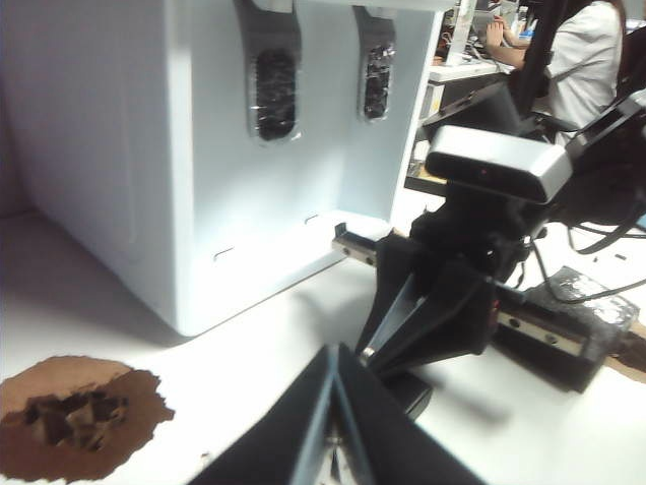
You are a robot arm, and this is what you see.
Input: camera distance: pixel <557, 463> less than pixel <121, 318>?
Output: yes
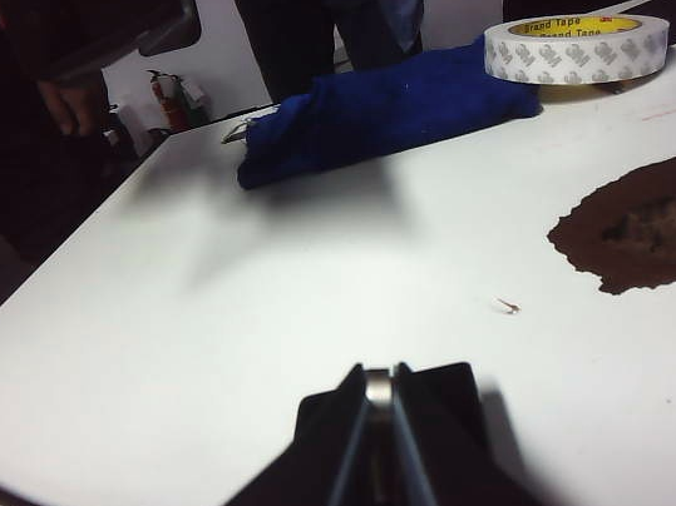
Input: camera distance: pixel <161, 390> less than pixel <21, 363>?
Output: yes
